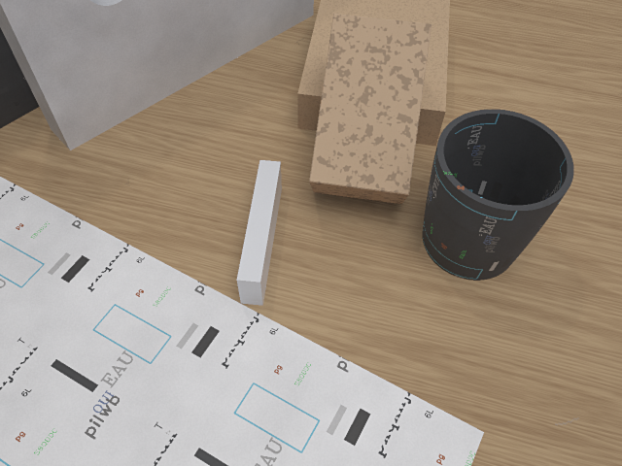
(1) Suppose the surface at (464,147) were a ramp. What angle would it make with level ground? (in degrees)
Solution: 87°
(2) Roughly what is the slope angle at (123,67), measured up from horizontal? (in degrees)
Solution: 90°
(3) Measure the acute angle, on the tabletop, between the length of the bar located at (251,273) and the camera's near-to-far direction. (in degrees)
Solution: 4°
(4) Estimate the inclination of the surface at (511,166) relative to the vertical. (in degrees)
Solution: 4°
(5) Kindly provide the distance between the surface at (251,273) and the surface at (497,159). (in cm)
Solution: 13.9cm
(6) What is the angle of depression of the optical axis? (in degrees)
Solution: 56°
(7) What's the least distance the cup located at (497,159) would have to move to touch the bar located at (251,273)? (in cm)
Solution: 7.8cm
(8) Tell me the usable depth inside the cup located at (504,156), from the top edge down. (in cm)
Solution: 6.4cm
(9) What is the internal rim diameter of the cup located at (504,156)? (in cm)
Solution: 5.5cm
